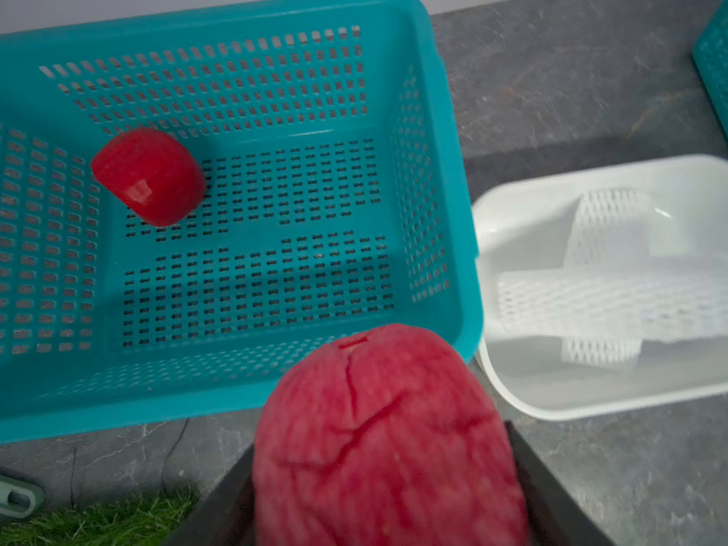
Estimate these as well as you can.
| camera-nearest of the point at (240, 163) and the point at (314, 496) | the point at (314, 496) |
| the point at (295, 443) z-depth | 63 mm |
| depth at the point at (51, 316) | 263 mm |
